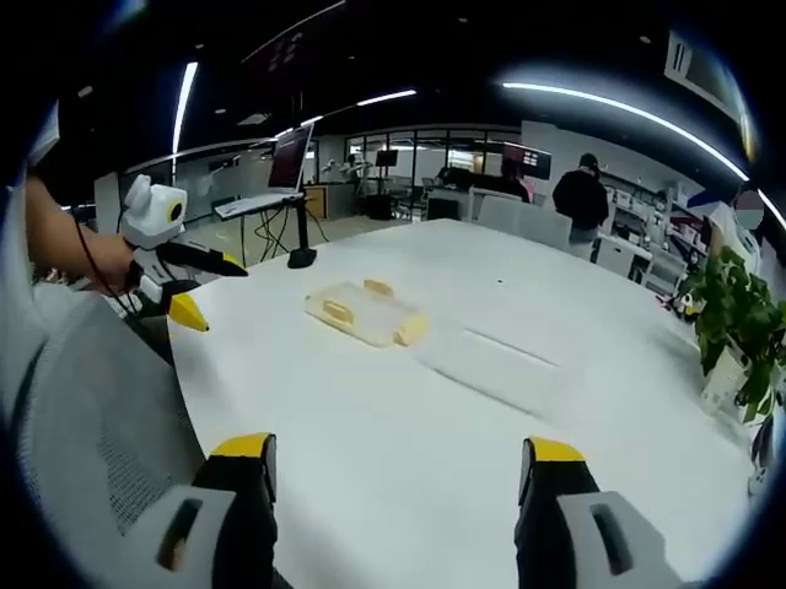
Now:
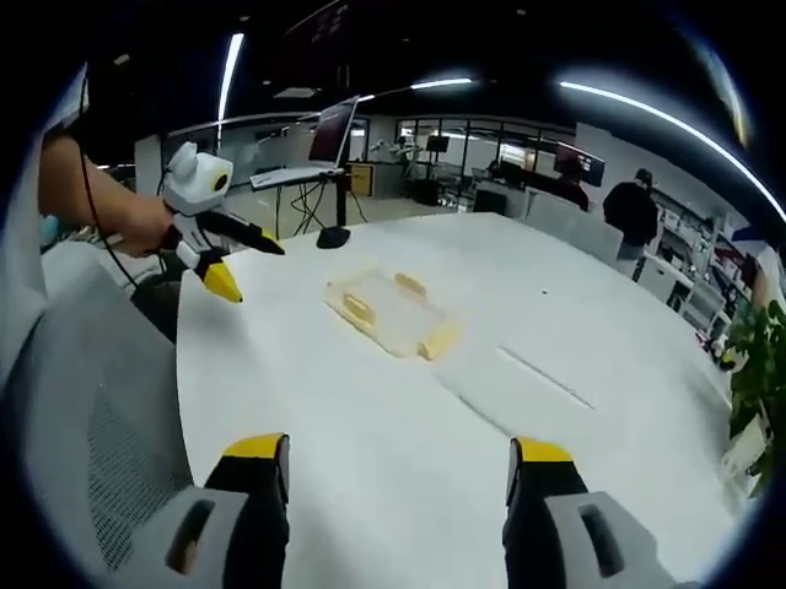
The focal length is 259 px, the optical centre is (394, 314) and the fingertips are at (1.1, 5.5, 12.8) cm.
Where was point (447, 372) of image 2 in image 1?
[423, 353]
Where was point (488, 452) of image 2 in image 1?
[470, 413]
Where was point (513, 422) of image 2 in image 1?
[489, 384]
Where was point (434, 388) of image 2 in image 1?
[414, 368]
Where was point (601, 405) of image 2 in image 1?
[567, 364]
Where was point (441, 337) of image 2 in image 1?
[413, 326]
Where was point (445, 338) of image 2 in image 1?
[417, 326]
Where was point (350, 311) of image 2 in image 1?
[331, 315]
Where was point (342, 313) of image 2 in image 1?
[322, 318]
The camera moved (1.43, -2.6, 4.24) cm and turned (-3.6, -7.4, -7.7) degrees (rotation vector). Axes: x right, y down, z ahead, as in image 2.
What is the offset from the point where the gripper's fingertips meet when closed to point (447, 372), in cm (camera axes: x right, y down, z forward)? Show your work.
Match in image 1: (423, 353)
Lens distortion: small
Corrected for the turn = (423, 353) rotated by (3.6, 7.4, 7.7) degrees = (453, 343)
Disparity in y = 343 - 372 = -29 px
Pixels from centre = 343 - 314 = 29 px
Depth = (focal length * move down - pixels from centre * move ahead) / disparity = (259 * (-2.6) - 29 * 4.24) / (-29) = (-673.4 - 122.96) / (-29) = -796.36 / (-29) = 27.5 cm
Right of the camera ~ 5.8 cm
Down from the camera ~ 6.4 cm
Offset = (right, down, depth) - fingertips = (5.8, 6.4, 27.5) - (1.1, 5.5, 12.8) = (4.7, 0.9, 14.7) cm
Between the fingers? no
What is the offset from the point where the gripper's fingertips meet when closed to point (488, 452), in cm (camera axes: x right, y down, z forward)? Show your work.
Match in image 1: (470, 413)
Lens distortion: too large to triangulate
Estimated depth ~ 19.3 cm
Right of the camera ~ 8.1 cm
Down from the camera ~ 12.1 cm
Offset = (right, down, depth) - fingertips = (8.1, 12.1, 19.3) - (1.1, 5.5, 12.8) = (7.0, 6.6, 6.5) cm
Between the fingers? no
